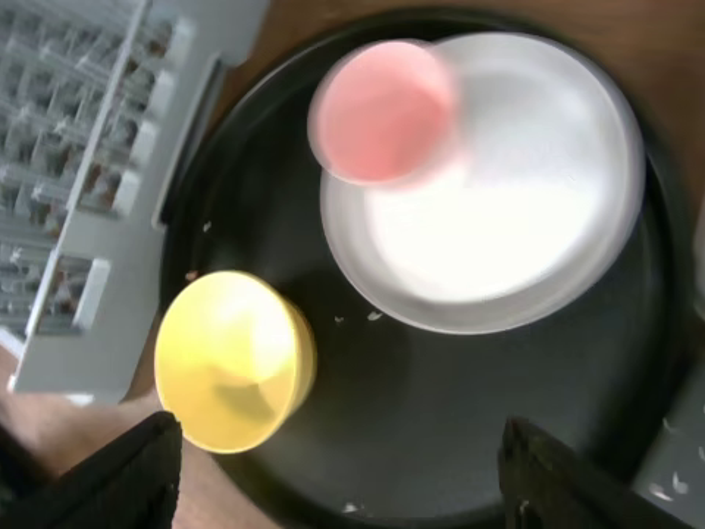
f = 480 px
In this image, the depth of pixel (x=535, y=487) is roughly 7.9 centimetres.
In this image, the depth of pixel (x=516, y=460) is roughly 8.8 centimetres.
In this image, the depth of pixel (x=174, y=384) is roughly 34.0 centimetres.
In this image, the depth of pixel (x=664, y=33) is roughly 28.2 centimetres.
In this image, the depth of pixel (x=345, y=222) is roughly 33.2 centimetres.
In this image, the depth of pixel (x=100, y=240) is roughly 34.8 centimetres.
